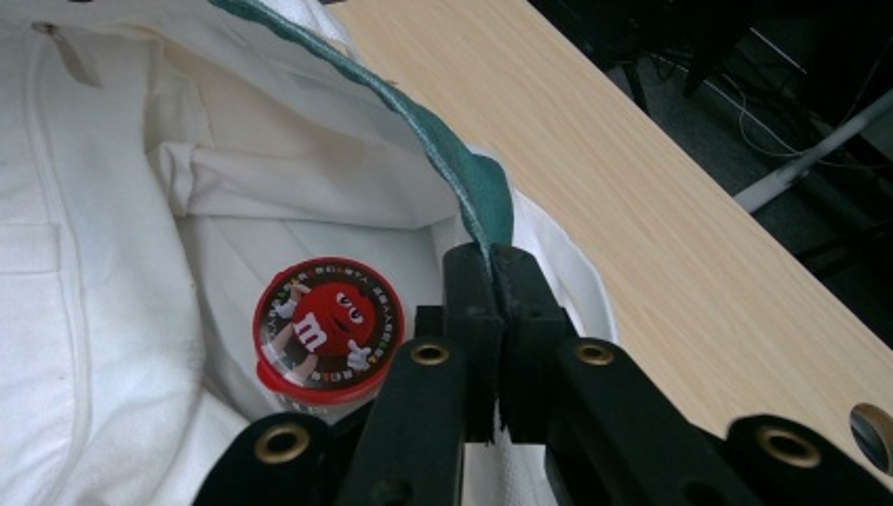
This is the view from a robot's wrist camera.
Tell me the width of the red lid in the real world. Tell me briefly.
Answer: About 2.4 inches across.
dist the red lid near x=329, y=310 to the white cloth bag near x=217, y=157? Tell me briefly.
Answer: Straight line: 5.7 inches.
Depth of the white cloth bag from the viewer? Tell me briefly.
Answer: Estimated at 10.9 inches.
